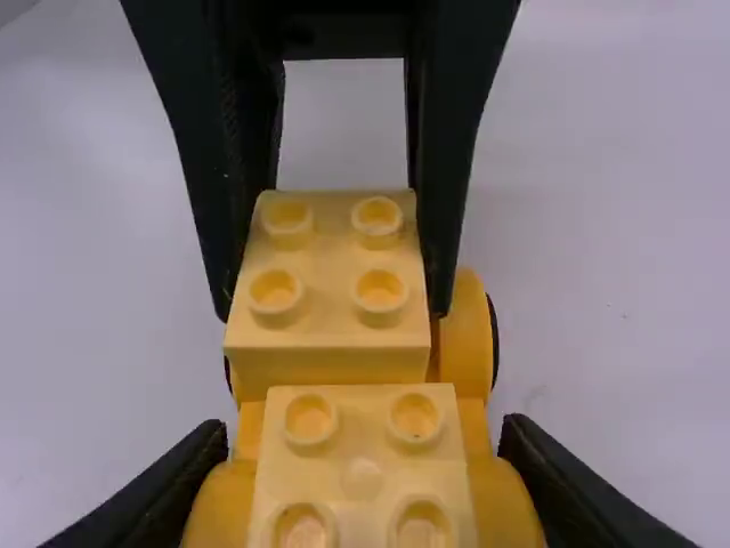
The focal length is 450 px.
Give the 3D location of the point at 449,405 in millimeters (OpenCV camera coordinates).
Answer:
(13, 20, 72)

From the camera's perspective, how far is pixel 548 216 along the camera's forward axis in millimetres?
163

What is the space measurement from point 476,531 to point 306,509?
0.024m

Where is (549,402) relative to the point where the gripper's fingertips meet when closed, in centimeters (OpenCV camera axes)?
(4.7, -0.3, 2.2)

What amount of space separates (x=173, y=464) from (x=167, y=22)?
0.069m

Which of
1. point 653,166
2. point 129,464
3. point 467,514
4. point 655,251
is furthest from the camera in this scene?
point 653,166

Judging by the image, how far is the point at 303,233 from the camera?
0.082 m

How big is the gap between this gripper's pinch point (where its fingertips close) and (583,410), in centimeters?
5.9

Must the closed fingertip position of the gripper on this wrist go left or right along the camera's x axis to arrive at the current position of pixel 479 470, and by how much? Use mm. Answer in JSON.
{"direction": "right", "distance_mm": 18}

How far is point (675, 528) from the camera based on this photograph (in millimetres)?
97

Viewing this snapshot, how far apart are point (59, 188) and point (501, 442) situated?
0.193m

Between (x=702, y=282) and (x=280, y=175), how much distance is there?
15.5cm

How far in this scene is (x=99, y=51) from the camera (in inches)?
10.59

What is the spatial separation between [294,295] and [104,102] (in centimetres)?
22.0

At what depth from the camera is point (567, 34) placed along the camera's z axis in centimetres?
27.1

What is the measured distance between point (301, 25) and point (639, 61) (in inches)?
8.76

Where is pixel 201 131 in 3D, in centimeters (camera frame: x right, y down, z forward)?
(-2.7, -2.4, 7.2)

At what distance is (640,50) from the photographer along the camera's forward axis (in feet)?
0.835

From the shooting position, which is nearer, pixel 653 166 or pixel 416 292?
pixel 416 292

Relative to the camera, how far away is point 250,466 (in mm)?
74

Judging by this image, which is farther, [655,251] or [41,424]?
[655,251]

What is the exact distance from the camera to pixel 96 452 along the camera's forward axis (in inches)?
4.35

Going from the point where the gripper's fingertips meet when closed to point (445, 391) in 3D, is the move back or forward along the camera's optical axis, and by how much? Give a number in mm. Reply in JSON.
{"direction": "back", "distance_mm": 21}

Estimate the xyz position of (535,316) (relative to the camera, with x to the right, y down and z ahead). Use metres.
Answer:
(0.051, 0.011, 0.134)

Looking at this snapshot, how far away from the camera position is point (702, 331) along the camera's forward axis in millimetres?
129

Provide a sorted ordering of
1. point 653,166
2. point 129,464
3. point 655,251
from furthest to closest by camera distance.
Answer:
point 653,166
point 655,251
point 129,464

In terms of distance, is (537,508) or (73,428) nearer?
(537,508)
